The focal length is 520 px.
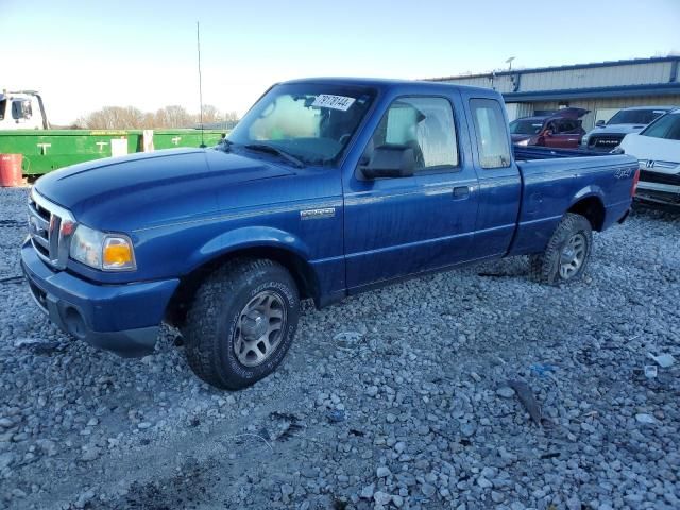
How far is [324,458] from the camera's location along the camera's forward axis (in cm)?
270

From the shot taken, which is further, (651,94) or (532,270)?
(651,94)

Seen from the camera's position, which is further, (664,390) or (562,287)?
(562,287)

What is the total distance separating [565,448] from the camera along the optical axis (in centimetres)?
282

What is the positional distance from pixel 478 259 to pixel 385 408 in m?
1.90

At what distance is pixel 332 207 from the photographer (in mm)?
3328

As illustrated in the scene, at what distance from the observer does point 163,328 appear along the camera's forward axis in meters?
4.02

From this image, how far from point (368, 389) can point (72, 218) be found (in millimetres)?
2024

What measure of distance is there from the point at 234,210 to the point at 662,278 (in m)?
5.23

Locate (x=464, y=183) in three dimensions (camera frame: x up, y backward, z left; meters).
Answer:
(0.56, -4.06, -0.98)

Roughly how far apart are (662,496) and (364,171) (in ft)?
7.88

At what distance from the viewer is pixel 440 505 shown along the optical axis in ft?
7.89

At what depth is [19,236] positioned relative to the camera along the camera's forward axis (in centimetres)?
679

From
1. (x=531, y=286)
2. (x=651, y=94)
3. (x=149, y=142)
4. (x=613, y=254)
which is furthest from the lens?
(x=651, y=94)

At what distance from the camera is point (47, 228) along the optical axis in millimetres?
3006

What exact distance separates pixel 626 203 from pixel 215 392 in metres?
5.00

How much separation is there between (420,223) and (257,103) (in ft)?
5.71

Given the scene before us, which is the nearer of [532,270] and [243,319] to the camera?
[243,319]

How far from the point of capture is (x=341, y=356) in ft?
12.4

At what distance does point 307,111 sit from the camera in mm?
3830

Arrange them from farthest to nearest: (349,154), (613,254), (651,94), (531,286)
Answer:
(651,94) > (613,254) > (531,286) > (349,154)

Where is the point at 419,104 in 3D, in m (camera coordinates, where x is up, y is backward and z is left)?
(1.13, -3.88, -0.59)

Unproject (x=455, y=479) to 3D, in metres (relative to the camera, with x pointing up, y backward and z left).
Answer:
(-1.12, -2.56, -0.57)
